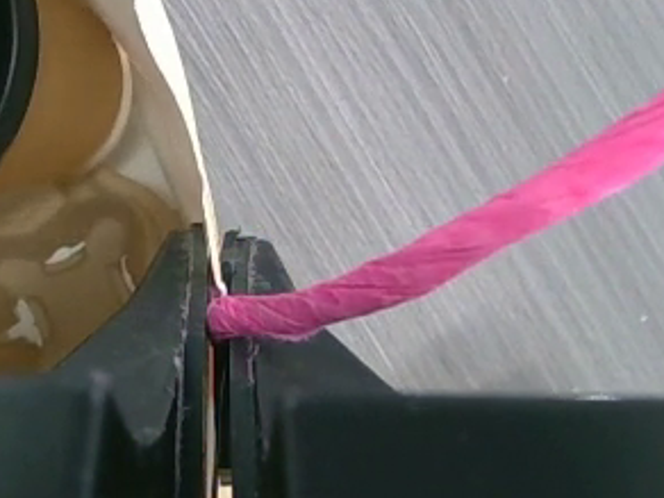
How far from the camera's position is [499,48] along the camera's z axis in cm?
51.6

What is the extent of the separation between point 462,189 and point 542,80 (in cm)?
9.2

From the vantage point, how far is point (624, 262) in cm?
52.6

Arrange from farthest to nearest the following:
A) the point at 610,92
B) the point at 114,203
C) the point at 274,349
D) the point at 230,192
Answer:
the point at 610,92 → the point at 230,192 → the point at 114,203 → the point at 274,349

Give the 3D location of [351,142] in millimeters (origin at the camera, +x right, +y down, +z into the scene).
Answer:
(10, -56, 466)

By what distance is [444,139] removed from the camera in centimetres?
49.0

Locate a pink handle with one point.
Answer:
[603,153]

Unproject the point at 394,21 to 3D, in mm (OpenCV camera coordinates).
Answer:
(35, -126, 490)

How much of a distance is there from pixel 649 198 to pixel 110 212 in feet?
1.10

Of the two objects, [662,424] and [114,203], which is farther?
[114,203]

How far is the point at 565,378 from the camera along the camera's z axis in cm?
49.5

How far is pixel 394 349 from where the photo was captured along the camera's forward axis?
457 mm

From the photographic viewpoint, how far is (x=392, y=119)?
18.85 inches

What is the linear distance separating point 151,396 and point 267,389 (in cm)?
1.1

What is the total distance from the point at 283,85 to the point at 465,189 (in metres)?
0.12

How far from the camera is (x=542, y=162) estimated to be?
51.4 cm

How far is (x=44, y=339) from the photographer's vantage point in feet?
1.19

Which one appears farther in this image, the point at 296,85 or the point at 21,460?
the point at 296,85
